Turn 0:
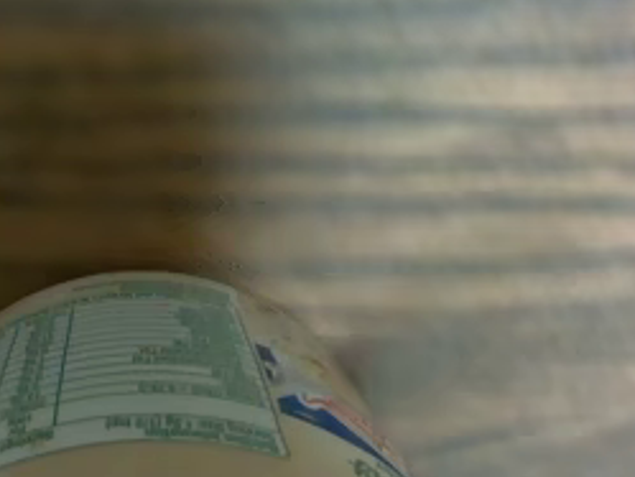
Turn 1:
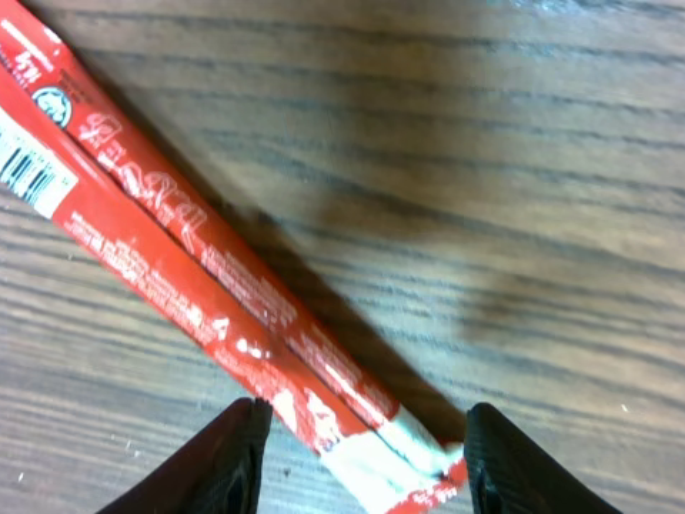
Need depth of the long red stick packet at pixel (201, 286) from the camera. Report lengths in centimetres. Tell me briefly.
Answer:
The camera is 10.5 cm from the long red stick packet at pixel (201, 286).
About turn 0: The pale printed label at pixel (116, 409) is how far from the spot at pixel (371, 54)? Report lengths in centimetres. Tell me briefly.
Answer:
Roughly 6.1 cm.
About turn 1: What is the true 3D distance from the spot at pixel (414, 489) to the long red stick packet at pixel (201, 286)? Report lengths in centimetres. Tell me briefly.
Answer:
roughly 7.4 cm
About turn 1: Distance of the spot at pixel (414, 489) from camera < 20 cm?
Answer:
Yes.
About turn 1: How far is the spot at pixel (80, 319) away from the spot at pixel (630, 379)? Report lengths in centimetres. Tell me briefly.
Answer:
Looks like 13.8 cm.
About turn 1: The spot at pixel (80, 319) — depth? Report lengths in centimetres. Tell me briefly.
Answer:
12.3 cm or so.
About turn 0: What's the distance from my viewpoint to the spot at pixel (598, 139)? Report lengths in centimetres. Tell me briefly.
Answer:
Roughly 12.5 cm from the viewpoint.
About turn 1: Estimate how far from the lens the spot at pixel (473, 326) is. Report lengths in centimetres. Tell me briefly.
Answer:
Roughly 10.7 cm from the viewpoint.
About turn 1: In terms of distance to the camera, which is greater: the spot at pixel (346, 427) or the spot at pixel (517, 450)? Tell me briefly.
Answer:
The spot at pixel (346, 427) sits farther back.
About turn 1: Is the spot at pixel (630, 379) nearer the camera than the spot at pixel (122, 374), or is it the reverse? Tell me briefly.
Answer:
I'd say the spot at pixel (630, 379).
